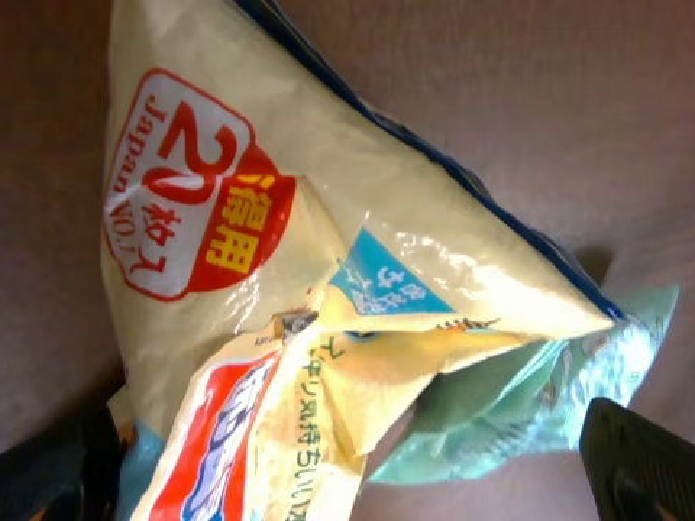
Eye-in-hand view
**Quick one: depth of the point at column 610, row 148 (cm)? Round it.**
17cm

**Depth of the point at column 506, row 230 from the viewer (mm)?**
101mm

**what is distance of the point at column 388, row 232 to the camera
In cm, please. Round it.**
9cm

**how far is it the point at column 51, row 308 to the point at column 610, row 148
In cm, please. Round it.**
19cm

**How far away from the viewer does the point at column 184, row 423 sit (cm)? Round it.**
9cm

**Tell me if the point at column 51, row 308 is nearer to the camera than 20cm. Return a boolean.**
true

